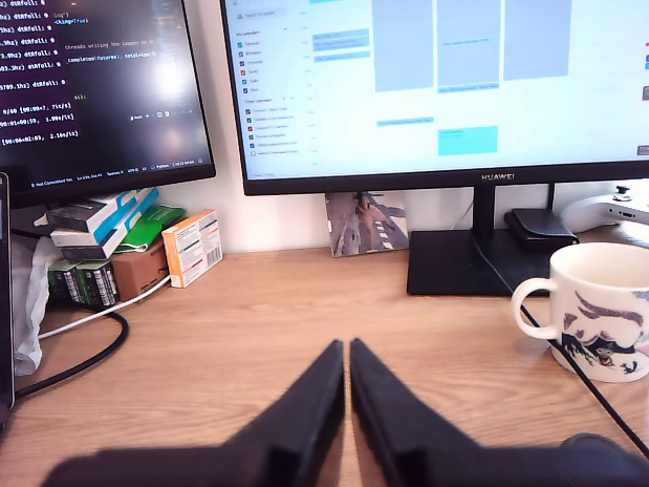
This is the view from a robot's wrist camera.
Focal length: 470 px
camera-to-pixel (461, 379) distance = 0.371 m.
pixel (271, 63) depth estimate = 0.477 m.
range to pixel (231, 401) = 0.379 m.
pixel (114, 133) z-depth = 0.540 m.
